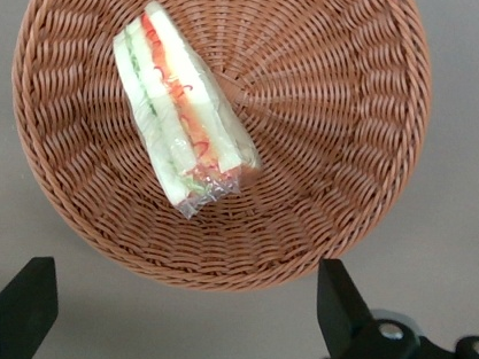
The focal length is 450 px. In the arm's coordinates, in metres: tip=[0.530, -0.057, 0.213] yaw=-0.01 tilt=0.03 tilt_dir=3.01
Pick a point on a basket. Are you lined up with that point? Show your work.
Basket: pixel (291, 2)
Spot straight below the gripper: (205, 192)
Error right in the picture: about 0.059 m
Error up in the picture: about 0.113 m
Picture right, in the arm's axes = (cos(yaw), sin(yaw)) = (cos(-0.01), sin(-0.01)) = (1.000, -0.010)
Picture up, in the arm's axes = (-sin(yaw), cos(yaw)) = (0.010, 1.000)
Move = error right * picture right + error up * picture up = 0.059 * (1.000, -0.010) + 0.113 * (0.010, 1.000) = (0.060, 0.112) m
New position = tip + move = (0.530, -0.057) + (0.060, 0.112) = (0.590, 0.055) m
Length of the move = sqrt(0.060^2 + 0.112^2) = 0.127 m
Lined up (within 0.02 m)? 0.127 >= 0.02, so no
